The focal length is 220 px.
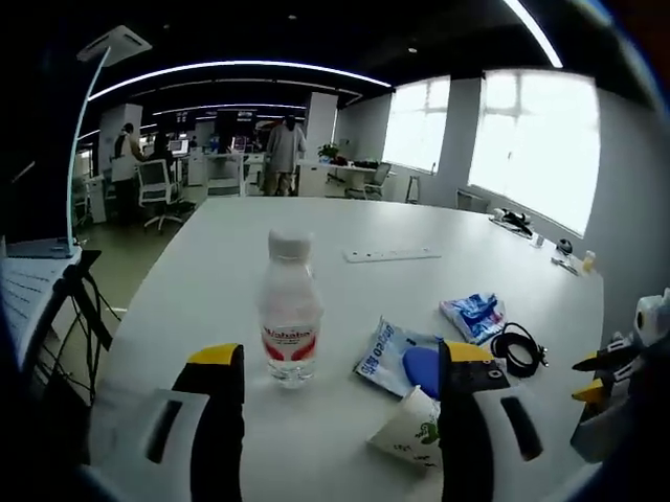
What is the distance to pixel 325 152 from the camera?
11.371ft

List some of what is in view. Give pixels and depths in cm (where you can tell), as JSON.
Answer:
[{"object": "paper cup", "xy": [410, 440]}, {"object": "white table", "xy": [262, 241], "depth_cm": 53.3}, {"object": "blue snack packet", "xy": [474, 315], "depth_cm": 32.1}, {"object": "coiled black cable", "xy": [518, 349]}, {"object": "white power strip", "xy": [395, 254], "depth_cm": 56.2}, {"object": "clear water bottle", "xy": [289, 311]}]

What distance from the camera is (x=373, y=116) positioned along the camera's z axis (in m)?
4.78

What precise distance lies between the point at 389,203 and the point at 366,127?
192.02 inches

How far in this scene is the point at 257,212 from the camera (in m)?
0.73

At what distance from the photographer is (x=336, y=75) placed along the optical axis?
3896 mm

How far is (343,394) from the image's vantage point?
0.685 ft

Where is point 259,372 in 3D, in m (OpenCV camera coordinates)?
(-0.097, 0.147, 0.217)

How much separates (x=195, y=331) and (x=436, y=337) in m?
0.35

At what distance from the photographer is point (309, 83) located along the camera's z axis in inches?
162.99

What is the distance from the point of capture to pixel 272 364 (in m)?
0.18

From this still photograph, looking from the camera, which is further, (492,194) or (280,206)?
(492,194)

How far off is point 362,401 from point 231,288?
0.916 ft

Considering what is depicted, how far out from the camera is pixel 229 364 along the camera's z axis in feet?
0.26

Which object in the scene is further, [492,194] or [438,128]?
[438,128]

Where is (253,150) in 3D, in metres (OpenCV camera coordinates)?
(-1.263, -1.412, 2.770)

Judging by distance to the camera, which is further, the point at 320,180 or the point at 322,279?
the point at 320,180

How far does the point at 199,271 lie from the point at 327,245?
12.37 inches
